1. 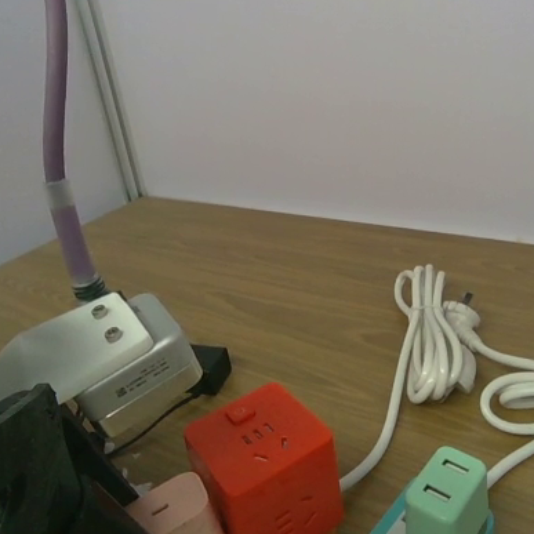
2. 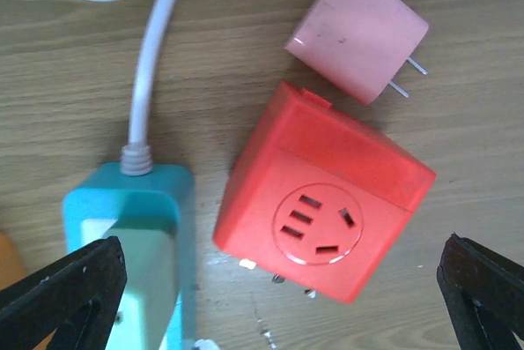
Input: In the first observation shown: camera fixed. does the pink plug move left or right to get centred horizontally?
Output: right
